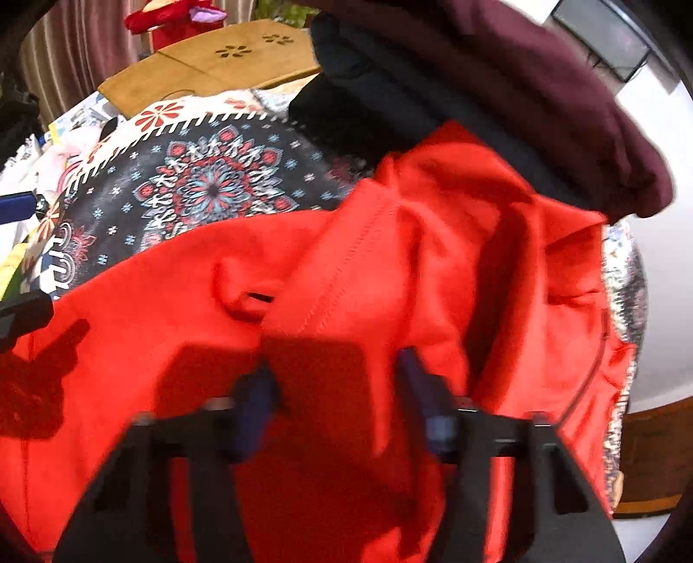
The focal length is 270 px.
Prompt: Of the two, the surface at 335,141 and the surface at 276,453, which one is farther back?
Response: surface at 335,141

Prompt: Which is nearest the camera out of the surface at 332,107 and the surface at 446,269?
Response: surface at 446,269

Prompt: Seen from the camera, which is farther off, the surface at 293,328 or the surface at 338,164?
Response: surface at 338,164

Prompt: distance camera the surface at 336,197
(Unit: cm)
Response: 16.8

Prompt: Can you measure the surface at 276,453 to the surface at 293,328, in cm?
Response: 5.4

